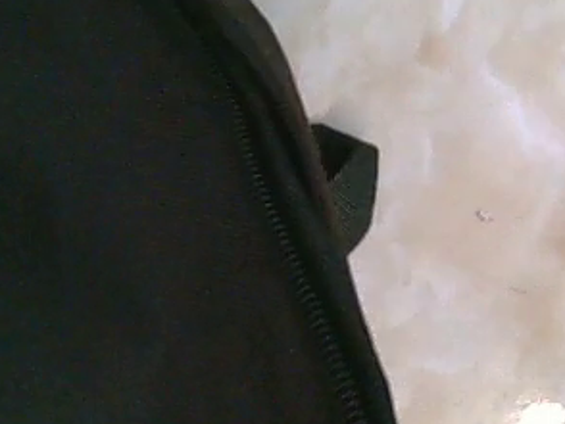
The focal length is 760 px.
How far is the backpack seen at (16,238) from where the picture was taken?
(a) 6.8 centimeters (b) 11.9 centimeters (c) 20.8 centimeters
c
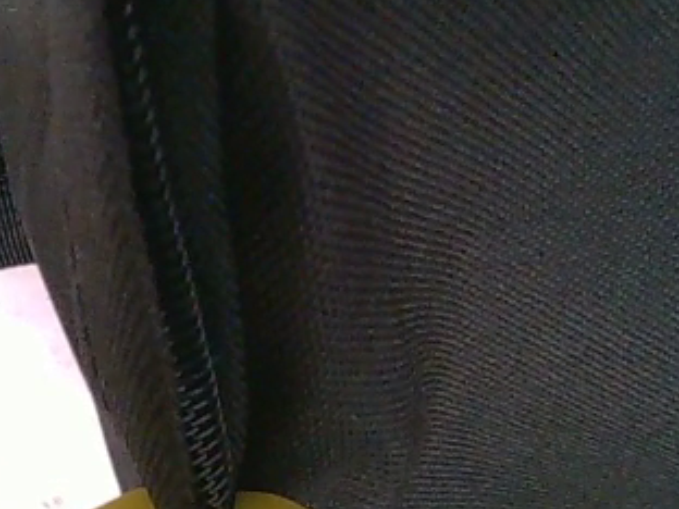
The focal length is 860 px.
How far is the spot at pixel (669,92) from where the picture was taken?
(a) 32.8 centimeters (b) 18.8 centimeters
b
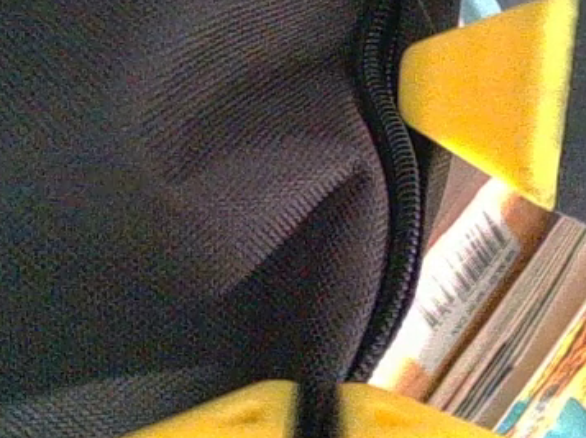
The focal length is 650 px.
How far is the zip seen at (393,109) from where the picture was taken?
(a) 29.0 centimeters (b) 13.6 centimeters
b
